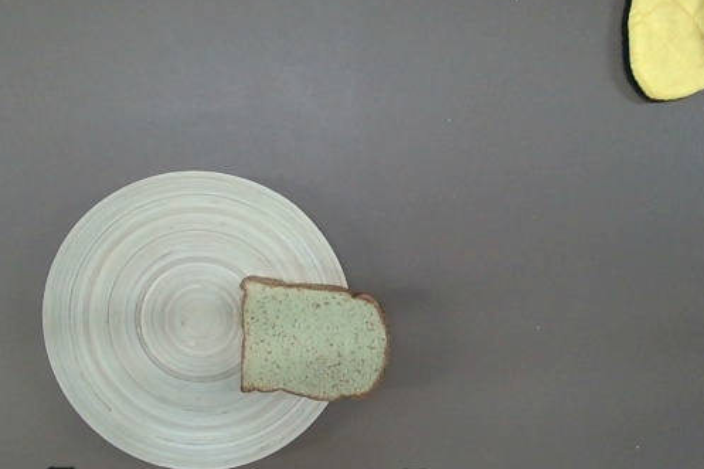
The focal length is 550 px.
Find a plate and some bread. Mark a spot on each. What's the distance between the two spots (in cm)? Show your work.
Plate: at (140, 302), depth ~ 54.7 cm
Bread: at (315, 337), depth ~ 51.6 cm
Offset in the image plane ~ 17.4 cm
Depth offset = 54.7 - 51.6 = 3.1 cm
Straight-line distance = sqrt(offset in the image plane**2 + depth offset**2) = sqrt(17.4**2 + 3.1**2) = 17.7 cm
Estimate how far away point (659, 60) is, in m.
0.52
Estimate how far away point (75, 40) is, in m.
0.52
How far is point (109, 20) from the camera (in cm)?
51.7
